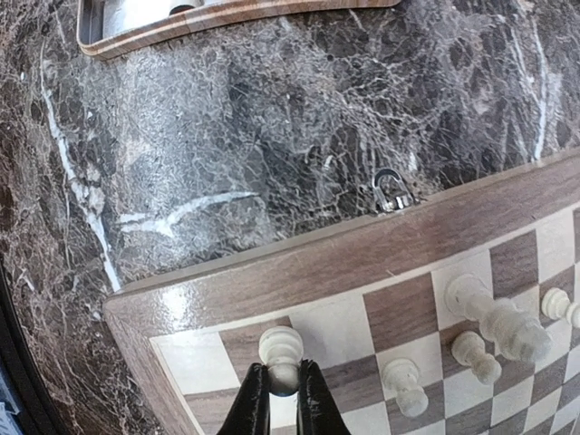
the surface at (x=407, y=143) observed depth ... 135 millimeters.
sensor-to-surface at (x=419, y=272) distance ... 117 millimeters.
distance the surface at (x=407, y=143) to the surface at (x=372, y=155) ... 18 millimeters.
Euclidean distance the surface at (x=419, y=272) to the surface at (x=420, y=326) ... 25 millimeters.
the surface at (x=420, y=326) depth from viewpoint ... 120 millimeters.
